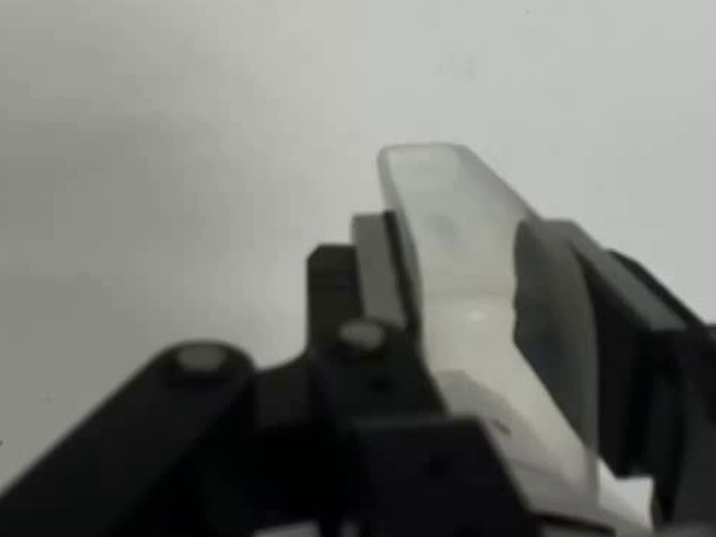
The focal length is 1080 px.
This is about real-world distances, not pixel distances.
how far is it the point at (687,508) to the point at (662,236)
The straight-line distance between the point at (687,508) and the point at (662,236) is 27.0cm.
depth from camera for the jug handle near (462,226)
The jug handle near (462,226) sits 16.9cm from the camera.
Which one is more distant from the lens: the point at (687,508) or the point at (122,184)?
In this photo, of the point at (687,508) and the point at (122,184), the more distant one is the point at (122,184).
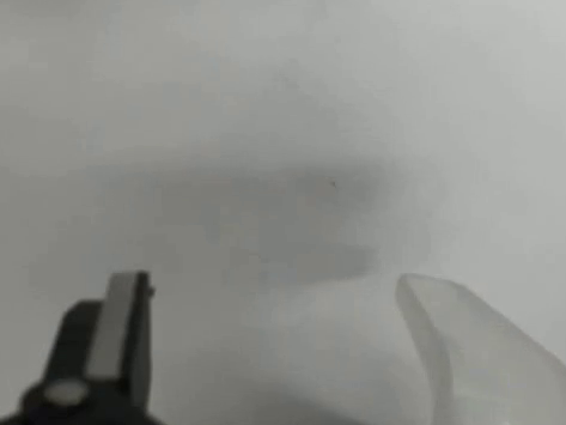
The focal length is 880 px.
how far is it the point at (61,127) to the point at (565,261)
The straight-line distance between the point at (61,127) and the point at (565,261) is 14.1cm.
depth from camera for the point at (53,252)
The point at (53,252) sits 22.8cm from the camera.
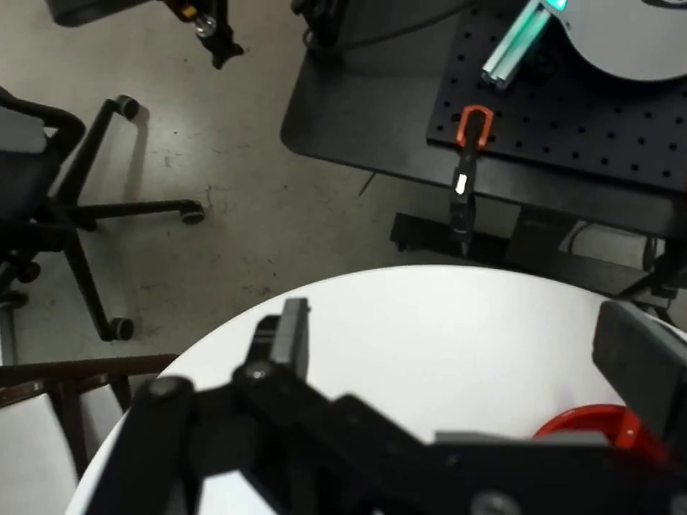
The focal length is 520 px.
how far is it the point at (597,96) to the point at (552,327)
The straight-line distance between the point at (597,96) and the point at (552,327) is 23.6cm.
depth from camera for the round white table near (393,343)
The round white table near (393,343) sits 57.1cm from the camera.
